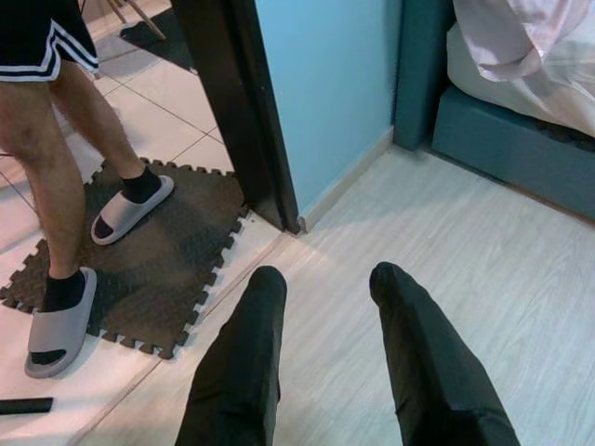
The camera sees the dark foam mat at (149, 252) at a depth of 97.0 centimetres.
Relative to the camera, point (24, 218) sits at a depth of 109.3 centimetres.
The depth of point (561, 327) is 78.0 centimetres.
